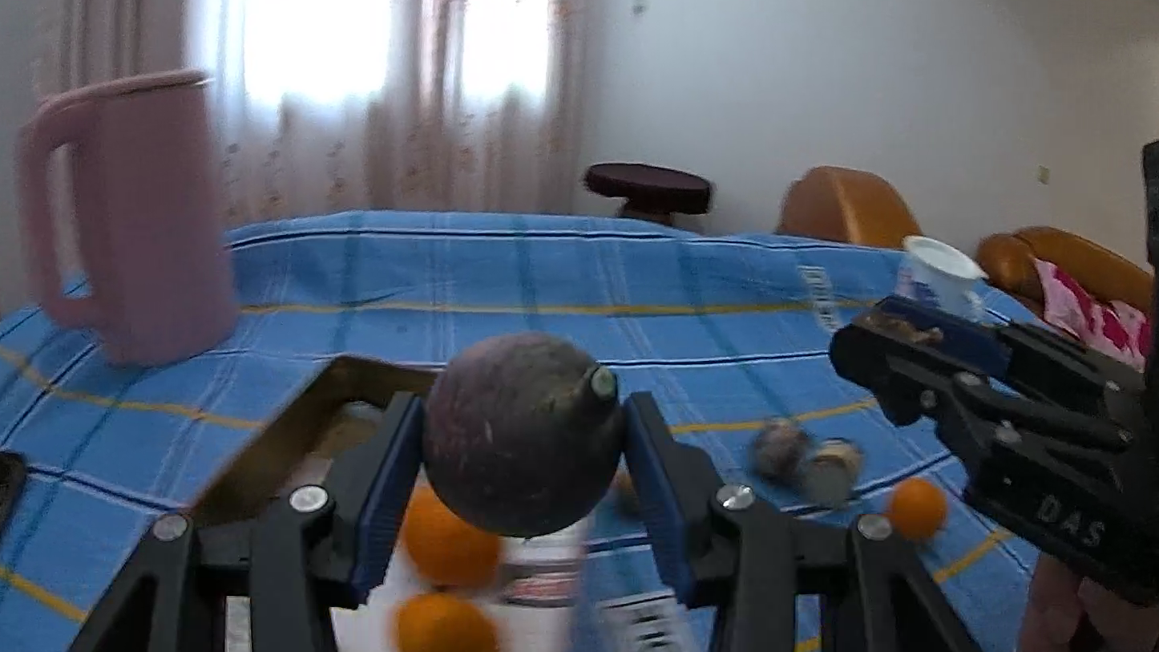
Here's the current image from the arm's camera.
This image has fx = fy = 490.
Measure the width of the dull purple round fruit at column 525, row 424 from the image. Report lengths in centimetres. 4.6 centimeters
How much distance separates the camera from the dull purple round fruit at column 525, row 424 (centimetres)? 9.7 centimeters
